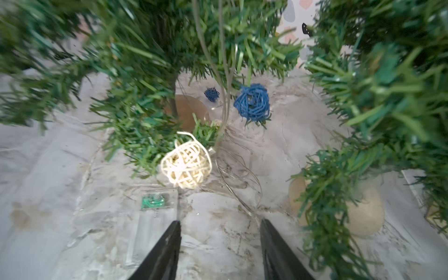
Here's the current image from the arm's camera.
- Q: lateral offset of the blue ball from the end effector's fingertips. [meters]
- 0.025 metres to the right
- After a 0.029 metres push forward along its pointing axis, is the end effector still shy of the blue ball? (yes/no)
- yes
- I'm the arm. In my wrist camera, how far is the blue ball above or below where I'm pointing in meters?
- 0.055 metres up
